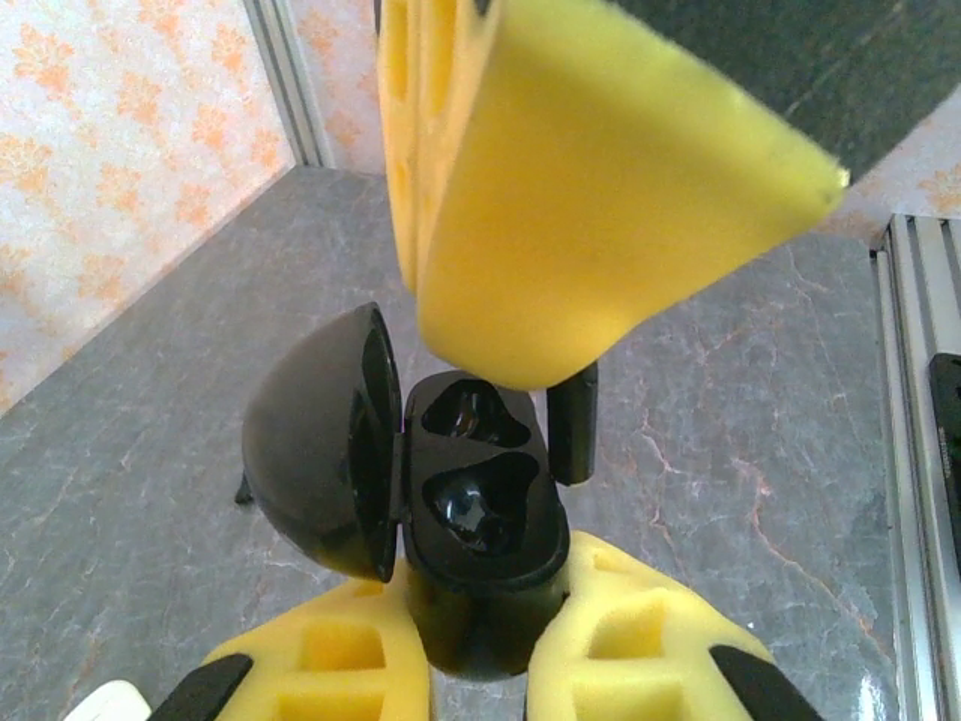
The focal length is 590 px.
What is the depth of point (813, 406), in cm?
45.5
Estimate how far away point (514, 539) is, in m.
0.08
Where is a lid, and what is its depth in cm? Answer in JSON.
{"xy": [322, 421], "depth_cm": 6.9}
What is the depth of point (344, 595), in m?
0.07
